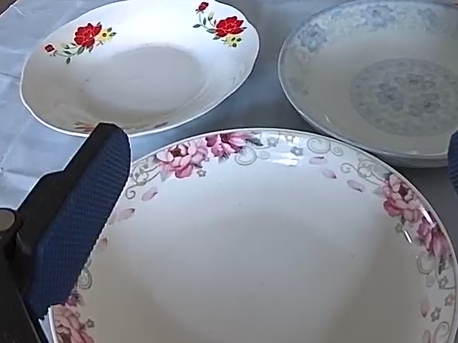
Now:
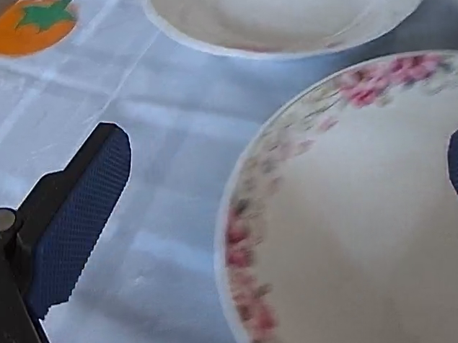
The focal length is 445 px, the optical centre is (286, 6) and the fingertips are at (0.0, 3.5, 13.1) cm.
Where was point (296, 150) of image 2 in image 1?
[119, 218]
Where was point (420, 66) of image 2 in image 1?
[230, 142]
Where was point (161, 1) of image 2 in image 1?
[33, 87]
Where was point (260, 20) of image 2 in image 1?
[117, 100]
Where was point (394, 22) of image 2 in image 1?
[220, 100]
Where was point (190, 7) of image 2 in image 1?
[58, 91]
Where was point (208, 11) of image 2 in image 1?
[73, 94]
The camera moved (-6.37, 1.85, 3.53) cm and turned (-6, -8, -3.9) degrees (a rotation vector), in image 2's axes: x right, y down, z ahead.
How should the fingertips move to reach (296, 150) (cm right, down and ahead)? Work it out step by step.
In image 1: (119, 218)
Lens distortion: too large to triangulate
Depth ~ 17.7 cm
Right of the camera ~ 0.4 cm
Down from the camera ~ 6.0 cm
From the fingertips = (right, down, depth) - fingertips = (0.4, 6.0, 17.7) - (0.0, 3.5, 13.1) = (0.4, 2.5, 4.6) cm
Would the fingertips close on that exact spot? no
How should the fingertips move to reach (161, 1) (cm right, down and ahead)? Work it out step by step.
In image 1: (33, 87)
Lens distortion: too large to triangulate
Depth ~ 26.3 cm
Right of the camera ~ -7.6 cm
Down from the camera ~ -0.3 cm
From the fingertips = (right, down, depth) - fingertips = (-7.6, -0.3, 26.3) - (0.0, 3.5, 13.1) = (-7.6, -3.8, 13.2) cm
Would the fingertips close on that exact spot? no
